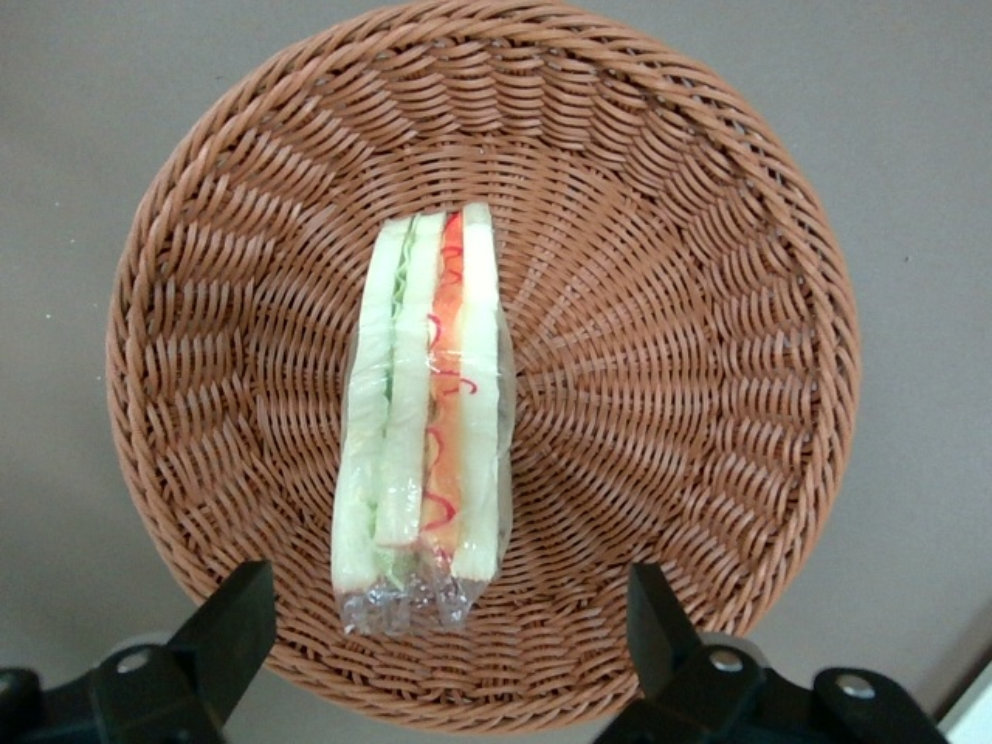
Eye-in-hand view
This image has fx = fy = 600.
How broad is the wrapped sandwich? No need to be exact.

53 mm

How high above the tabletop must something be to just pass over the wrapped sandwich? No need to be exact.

133 mm

